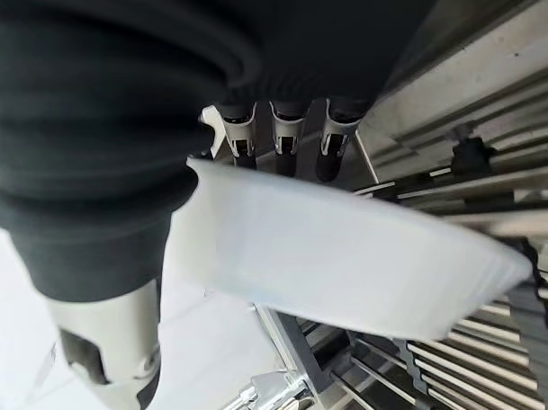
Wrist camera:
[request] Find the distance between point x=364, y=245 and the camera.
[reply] The camera is 10.9 centimeters from point x=364, y=245.
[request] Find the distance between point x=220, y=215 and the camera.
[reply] The camera is 12.1 centimeters from point x=220, y=215.
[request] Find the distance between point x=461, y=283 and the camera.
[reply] The camera is 11.2 centimeters from point x=461, y=283.
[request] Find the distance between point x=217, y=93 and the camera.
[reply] The camera is 6.6 centimeters from point x=217, y=93.
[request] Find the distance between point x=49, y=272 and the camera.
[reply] The camera is 6.0 centimeters from point x=49, y=272.
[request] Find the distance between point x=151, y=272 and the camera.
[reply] The camera is 6.7 centimeters from point x=151, y=272.
